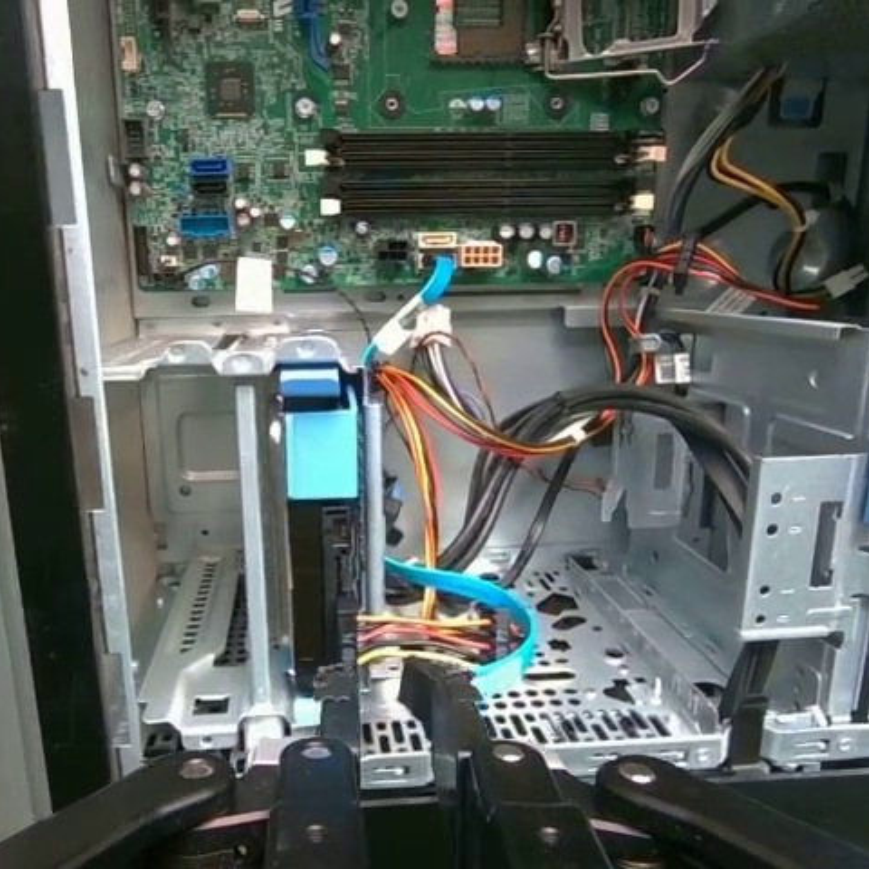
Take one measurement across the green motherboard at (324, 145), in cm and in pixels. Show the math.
Physical size ≈ 23.3 cm
Edges: (124, 145), (641, 145)
Size in the image = 641 - 124 = 517 px
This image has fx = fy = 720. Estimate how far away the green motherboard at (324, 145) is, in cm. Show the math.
Distance = focal length * physical size / size in the image = 720 * 23.3 / 517 = 32.4 cm
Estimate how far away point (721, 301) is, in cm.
32.2
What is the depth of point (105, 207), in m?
0.30
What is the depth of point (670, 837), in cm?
9.2
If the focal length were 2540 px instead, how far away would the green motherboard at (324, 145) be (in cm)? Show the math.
Distance = focal length * physical size / size in the image = 2540 * 23.3 / 517 = 114.5 cm
